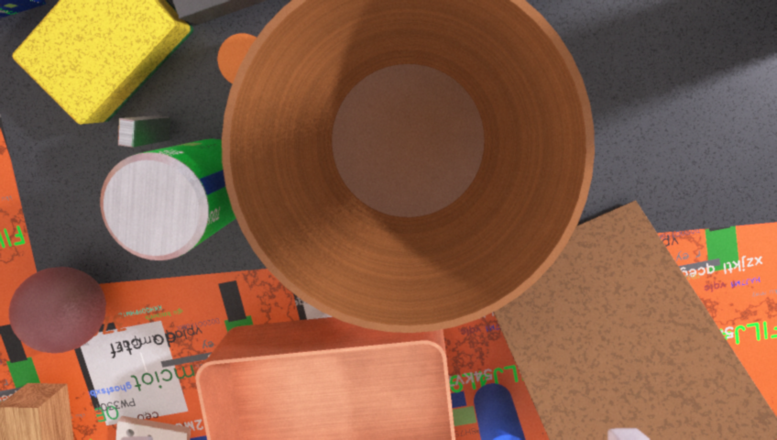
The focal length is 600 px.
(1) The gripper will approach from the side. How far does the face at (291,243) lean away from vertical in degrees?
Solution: 19
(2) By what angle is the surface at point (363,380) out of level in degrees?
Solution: 0
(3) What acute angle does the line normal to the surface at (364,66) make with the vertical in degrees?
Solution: 65
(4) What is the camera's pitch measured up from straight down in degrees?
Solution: 12
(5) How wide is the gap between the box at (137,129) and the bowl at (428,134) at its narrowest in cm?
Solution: 9.0
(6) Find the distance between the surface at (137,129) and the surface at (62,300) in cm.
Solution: 14.2
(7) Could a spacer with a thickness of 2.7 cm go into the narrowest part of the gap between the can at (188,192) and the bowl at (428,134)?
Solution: No.
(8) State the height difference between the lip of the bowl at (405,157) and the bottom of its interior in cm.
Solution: 11.5
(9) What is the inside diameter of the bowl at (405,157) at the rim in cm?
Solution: 20.7
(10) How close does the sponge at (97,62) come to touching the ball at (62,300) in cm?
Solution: 11.4
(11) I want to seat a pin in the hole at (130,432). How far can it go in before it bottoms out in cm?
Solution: 0.7
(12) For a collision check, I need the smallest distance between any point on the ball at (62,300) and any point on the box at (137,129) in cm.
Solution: 11.7
